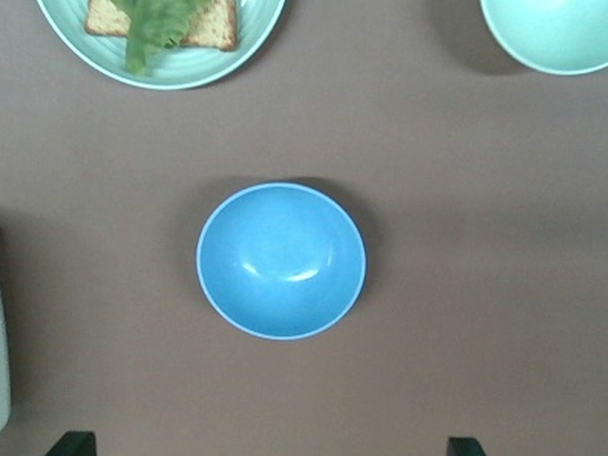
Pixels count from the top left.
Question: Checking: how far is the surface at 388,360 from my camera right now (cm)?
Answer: 55.9 centimetres.

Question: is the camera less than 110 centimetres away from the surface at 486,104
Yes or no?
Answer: Yes.

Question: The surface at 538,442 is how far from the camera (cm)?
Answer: 57.8 centimetres.

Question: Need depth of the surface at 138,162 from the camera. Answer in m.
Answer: 0.514 metres.

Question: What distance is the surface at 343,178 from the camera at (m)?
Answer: 0.511 metres.

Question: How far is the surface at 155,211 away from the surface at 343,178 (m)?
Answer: 0.169 metres.

